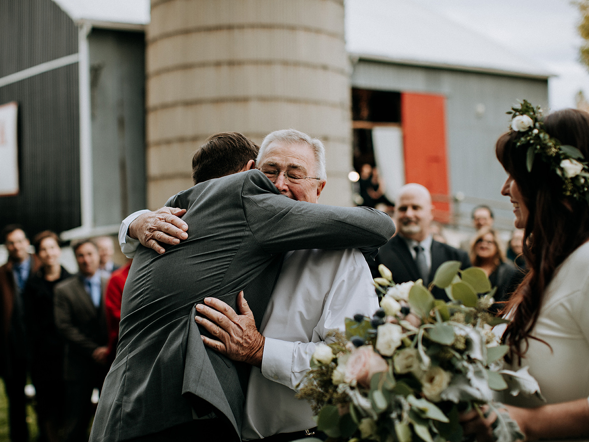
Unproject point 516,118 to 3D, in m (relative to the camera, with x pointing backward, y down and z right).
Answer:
(-1.86, -0.34, 0.75)

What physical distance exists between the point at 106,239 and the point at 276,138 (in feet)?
16.7

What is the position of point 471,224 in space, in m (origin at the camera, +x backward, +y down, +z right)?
(-16.84, 0.11, 5.43)

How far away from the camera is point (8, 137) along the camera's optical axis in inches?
576

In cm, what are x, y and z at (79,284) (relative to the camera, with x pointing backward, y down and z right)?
(-566, 66, -226)

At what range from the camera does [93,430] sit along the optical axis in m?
2.11

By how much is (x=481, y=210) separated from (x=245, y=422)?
19.2ft

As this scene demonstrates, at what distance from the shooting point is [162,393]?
1.96 metres

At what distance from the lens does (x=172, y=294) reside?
6.79ft

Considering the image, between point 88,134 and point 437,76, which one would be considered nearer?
point 88,134

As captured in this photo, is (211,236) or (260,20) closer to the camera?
(211,236)

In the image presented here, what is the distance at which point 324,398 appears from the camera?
163cm

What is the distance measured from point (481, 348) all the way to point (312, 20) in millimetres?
10685

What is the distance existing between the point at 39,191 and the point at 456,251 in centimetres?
1204

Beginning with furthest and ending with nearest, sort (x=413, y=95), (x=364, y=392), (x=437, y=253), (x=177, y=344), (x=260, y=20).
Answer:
1. (x=413, y=95)
2. (x=260, y=20)
3. (x=437, y=253)
4. (x=177, y=344)
5. (x=364, y=392)

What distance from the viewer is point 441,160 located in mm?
16667

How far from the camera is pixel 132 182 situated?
42.9ft

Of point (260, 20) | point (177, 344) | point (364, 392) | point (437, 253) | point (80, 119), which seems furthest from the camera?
point (80, 119)

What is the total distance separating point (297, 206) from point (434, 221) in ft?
46.7

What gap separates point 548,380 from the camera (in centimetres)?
175

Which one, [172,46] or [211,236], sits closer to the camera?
[211,236]

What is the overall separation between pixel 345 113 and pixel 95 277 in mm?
7635

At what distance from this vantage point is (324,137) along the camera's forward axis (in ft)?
37.6
